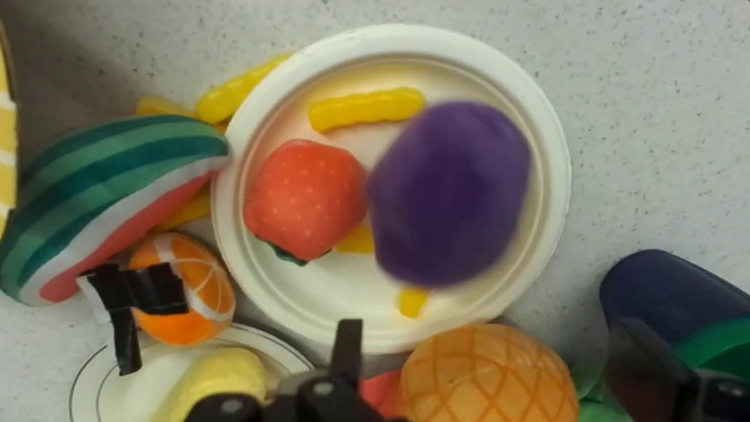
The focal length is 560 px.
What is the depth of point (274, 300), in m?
0.30
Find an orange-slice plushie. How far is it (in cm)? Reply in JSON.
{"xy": [209, 287], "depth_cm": 26.4}
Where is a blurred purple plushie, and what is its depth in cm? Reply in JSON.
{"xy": [449, 194], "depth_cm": 24.9}
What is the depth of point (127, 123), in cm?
22.3
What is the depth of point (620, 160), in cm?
29.3
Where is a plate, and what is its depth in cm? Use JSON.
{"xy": [344, 298], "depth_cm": 31.6}
